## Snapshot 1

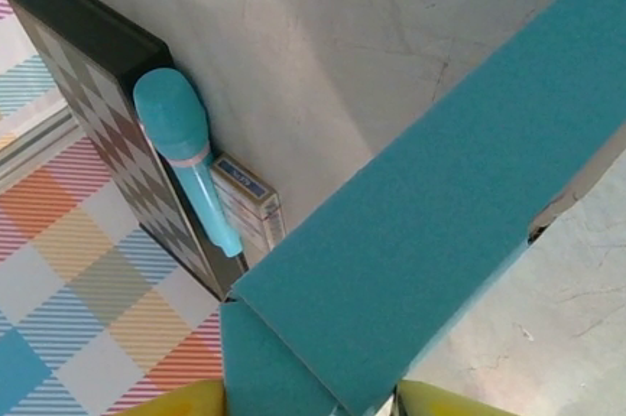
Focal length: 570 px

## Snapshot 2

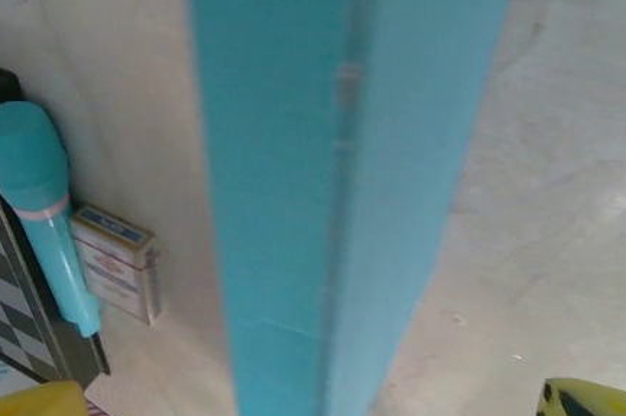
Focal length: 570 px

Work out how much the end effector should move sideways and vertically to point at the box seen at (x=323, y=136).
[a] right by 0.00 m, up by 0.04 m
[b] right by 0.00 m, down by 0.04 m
a

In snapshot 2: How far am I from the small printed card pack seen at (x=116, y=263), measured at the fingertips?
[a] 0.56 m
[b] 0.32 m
b

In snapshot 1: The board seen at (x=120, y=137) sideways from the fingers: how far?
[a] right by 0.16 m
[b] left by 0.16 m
b

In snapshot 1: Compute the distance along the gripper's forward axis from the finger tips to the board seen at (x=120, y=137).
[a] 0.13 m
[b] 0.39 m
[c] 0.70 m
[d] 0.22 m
b

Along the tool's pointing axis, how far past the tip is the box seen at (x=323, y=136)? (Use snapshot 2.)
0.01 m

